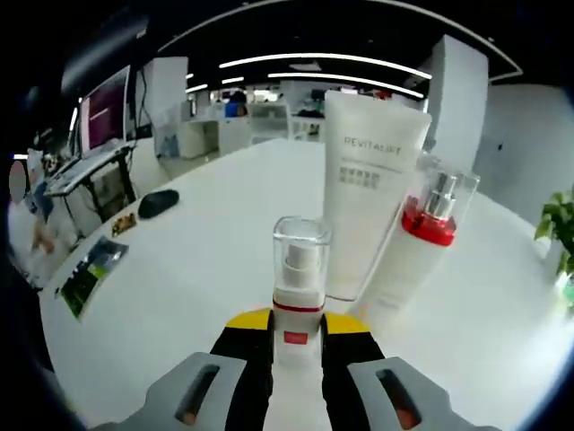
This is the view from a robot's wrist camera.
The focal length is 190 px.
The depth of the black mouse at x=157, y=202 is 303 millimetres.
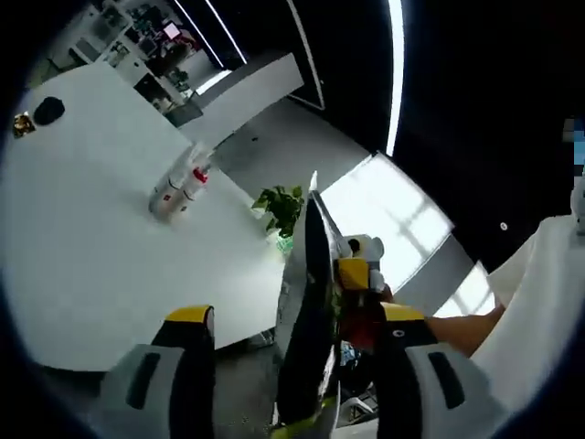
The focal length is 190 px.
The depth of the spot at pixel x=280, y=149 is 3205 millimetres.
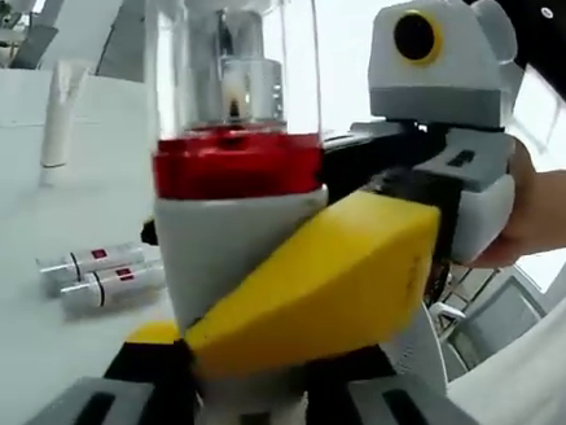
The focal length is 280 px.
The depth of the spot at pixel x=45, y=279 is 180 millimetres.
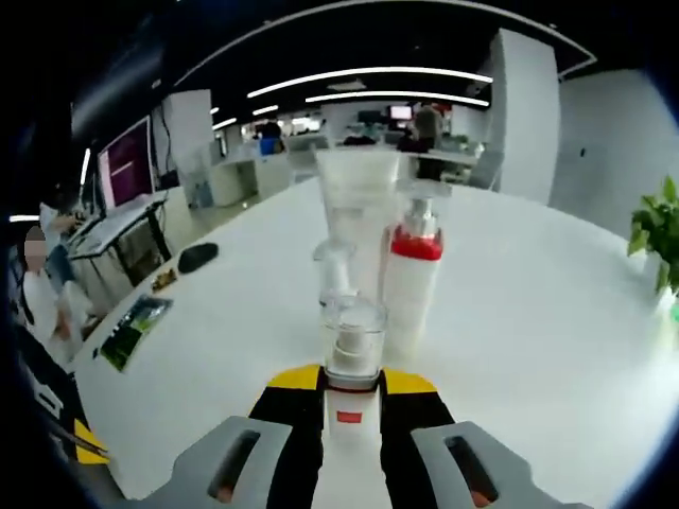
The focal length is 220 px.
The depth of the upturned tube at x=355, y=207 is 156 millimetres.
